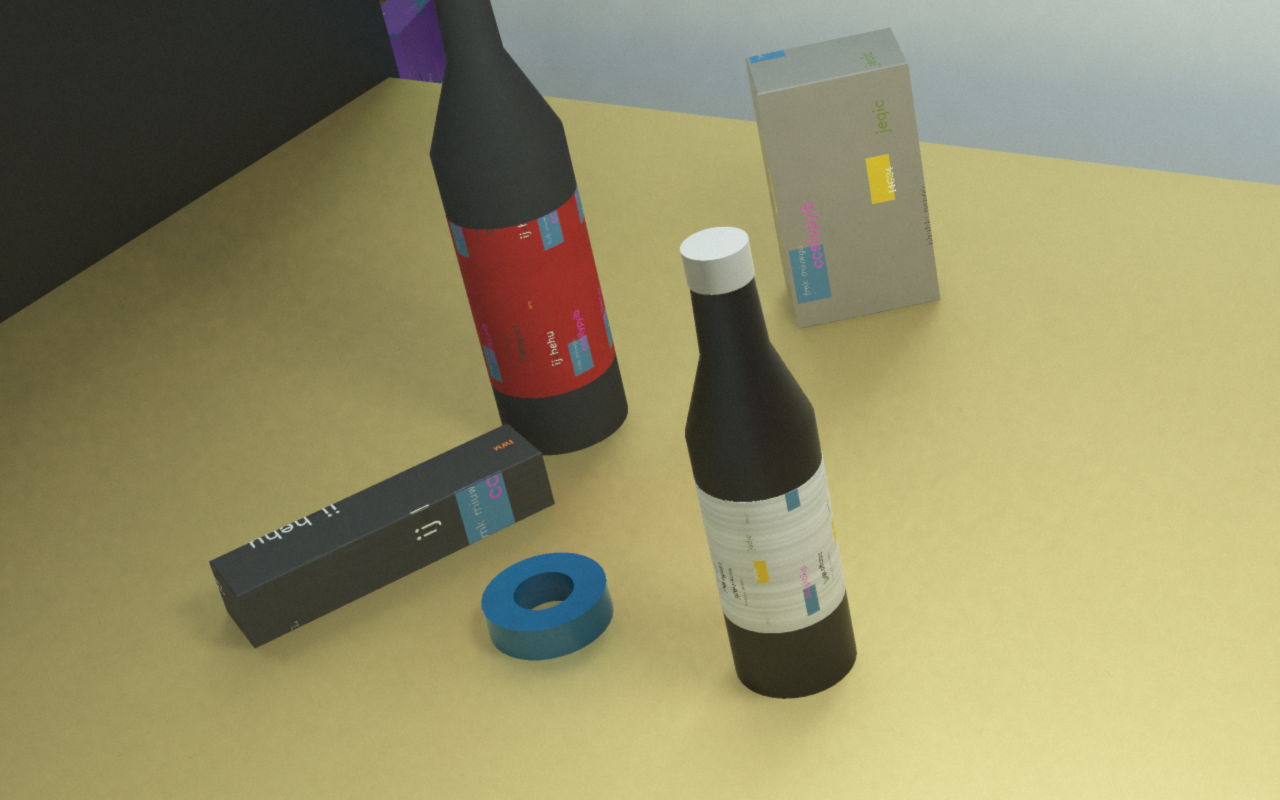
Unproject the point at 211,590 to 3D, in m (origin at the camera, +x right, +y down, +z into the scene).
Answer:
(-0.240, 0.107, 1.180)

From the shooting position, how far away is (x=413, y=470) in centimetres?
117.8

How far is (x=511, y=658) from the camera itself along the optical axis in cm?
107.3

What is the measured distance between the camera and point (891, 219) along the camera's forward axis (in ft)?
4.158

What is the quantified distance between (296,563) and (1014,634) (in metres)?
0.379

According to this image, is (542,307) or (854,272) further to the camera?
(854,272)

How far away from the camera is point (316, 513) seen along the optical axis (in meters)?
1.159

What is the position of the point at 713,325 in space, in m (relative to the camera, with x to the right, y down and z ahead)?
(0.032, -0.032, 0.917)

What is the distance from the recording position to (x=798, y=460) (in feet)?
3.092

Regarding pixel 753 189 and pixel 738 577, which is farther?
pixel 753 189

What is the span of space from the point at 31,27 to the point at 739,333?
2.613ft

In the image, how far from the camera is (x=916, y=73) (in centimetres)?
159.7

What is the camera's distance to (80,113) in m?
1.555

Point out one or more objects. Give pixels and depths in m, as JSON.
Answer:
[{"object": "bottle", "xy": [761, 485], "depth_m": 0.941}]

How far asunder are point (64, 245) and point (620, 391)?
0.537 meters

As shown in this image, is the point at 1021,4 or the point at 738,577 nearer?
the point at 738,577

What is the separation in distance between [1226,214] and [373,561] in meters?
0.579

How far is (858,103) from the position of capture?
122.8 cm
